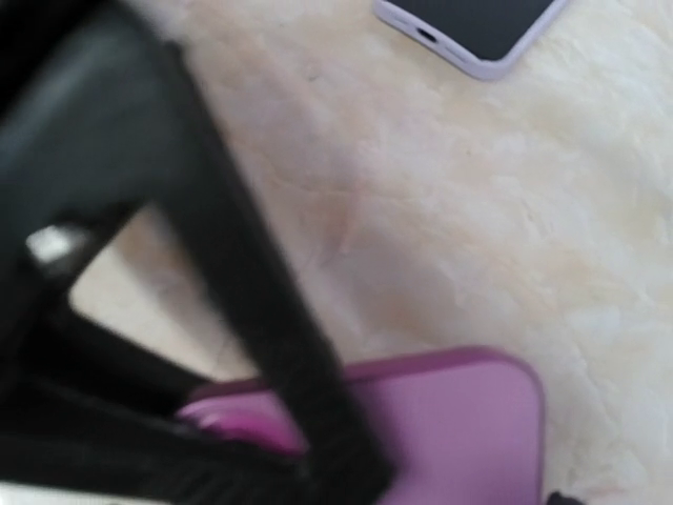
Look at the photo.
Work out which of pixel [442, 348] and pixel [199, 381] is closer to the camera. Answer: It's pixel [199, 381].
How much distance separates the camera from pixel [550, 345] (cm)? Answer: Estimated at 18.5 cm.
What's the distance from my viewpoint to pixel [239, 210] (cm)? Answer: It's 6.3 cm away.
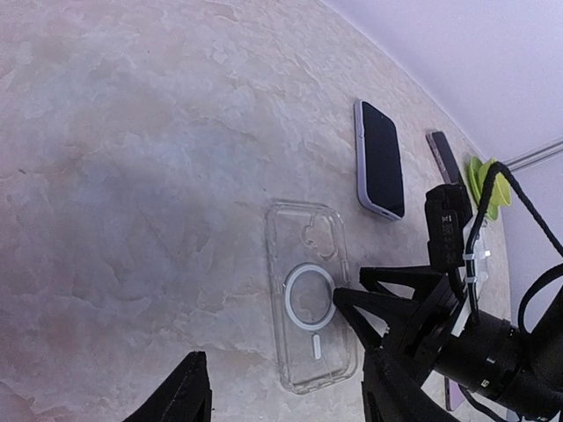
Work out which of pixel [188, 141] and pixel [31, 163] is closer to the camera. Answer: It's pixel [31, 163].
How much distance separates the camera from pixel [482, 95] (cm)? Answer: Estimated at 56.8 cm.
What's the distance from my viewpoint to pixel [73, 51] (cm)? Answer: It's 18.5 cm away.
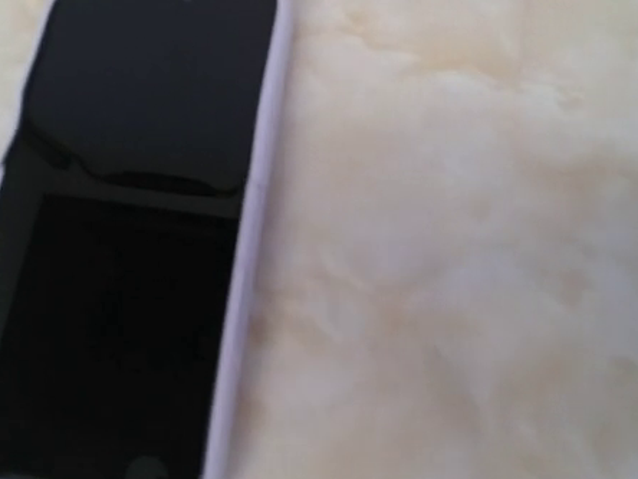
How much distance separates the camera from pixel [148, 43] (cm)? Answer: Estimated at 19.5 cm.
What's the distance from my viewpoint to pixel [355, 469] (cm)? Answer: It's 17.1 cm away.
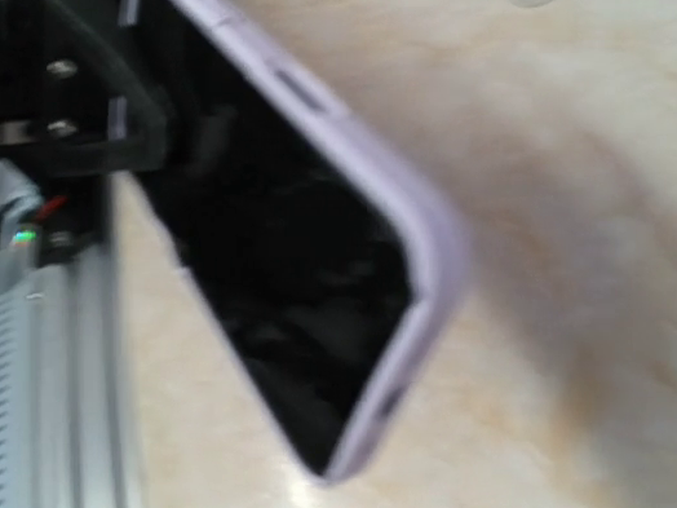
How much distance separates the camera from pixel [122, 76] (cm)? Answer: Estimated at 18.3 cm.
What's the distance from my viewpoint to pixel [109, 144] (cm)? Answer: It's 20.0 cm away.
